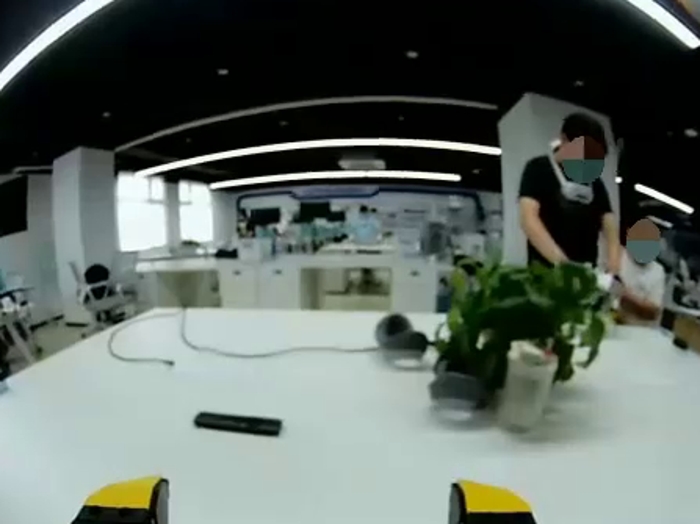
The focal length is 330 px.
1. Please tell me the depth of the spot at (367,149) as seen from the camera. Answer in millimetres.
5670 mm
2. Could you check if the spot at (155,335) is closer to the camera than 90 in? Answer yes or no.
yes
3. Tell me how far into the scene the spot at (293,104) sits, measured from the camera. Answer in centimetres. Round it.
353 cm
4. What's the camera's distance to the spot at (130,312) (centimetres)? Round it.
291 cm
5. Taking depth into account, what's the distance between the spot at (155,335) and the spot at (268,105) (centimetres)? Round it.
338 cm
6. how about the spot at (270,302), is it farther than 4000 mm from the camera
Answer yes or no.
no
